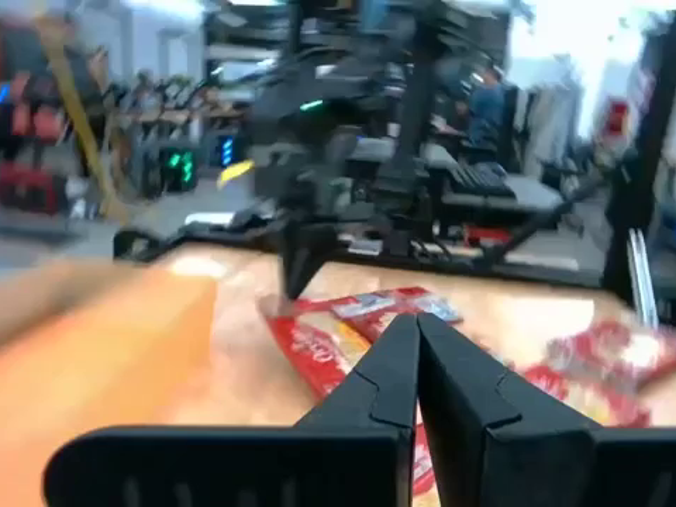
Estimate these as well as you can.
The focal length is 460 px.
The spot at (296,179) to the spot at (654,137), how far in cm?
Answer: 54.3
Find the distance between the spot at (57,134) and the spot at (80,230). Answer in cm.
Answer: 102.0
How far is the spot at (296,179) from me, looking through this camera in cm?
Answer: 45.1
